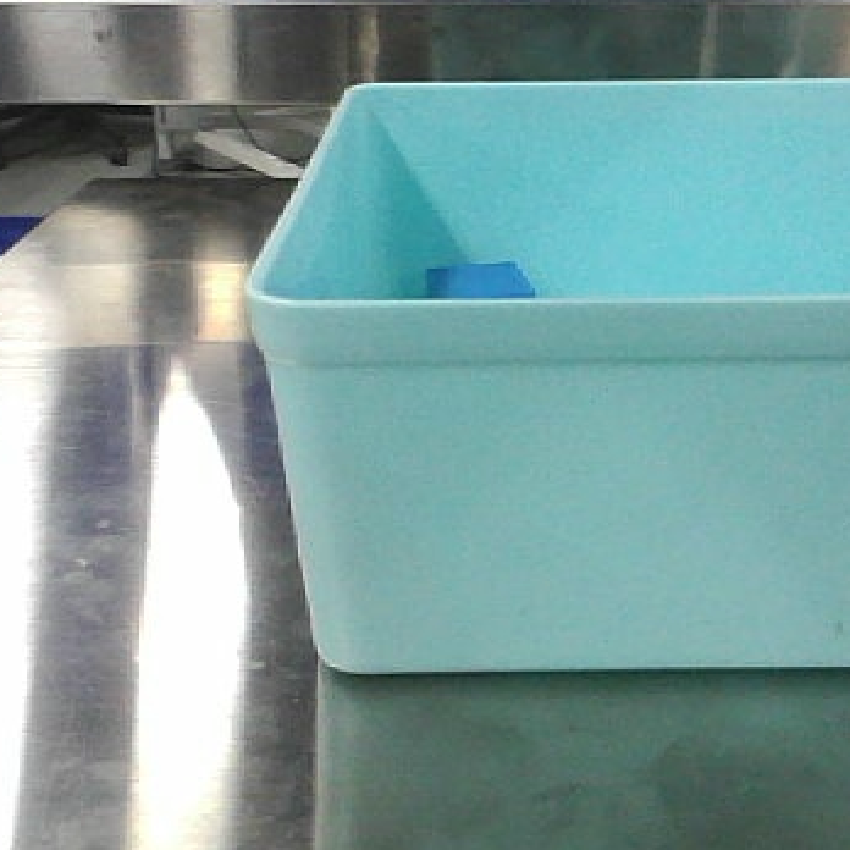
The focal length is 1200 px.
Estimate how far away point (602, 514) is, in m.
0.272
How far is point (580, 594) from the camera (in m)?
0.280
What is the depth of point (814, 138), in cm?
46.8
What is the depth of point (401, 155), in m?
0.471
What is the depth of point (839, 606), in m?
0.283
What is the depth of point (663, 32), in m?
0.682
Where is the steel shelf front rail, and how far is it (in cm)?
(57, 50), 68.6 cm
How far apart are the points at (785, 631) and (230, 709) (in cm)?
13.3
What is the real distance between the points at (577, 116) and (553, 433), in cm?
23.7
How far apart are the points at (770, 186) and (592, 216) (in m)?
0.071
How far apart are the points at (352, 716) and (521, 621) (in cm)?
5.0
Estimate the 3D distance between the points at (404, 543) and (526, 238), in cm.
23.3
